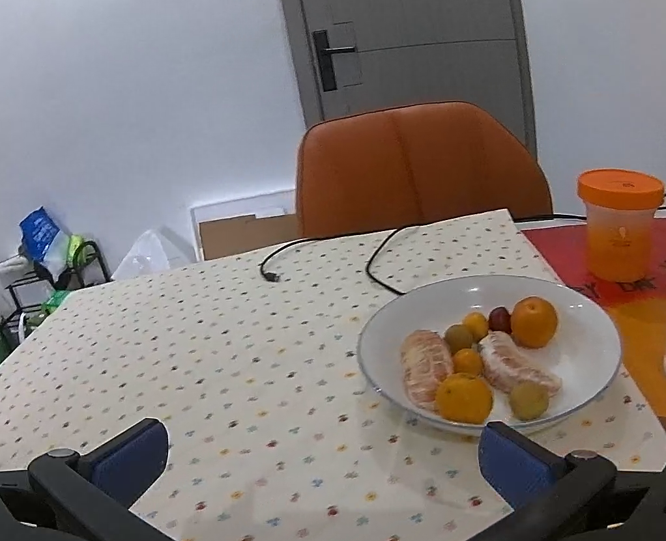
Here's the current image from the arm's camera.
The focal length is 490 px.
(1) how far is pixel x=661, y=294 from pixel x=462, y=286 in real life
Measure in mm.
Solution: 230 mm.
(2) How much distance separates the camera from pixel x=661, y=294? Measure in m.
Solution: 0.434 m.
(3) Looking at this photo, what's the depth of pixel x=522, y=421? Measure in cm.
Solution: 30.6 cm.
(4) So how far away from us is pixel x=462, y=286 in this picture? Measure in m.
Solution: 0.443 m.
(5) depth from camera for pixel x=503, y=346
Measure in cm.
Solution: 36.4 cm.
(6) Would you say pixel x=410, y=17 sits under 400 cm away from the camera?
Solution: Yes.
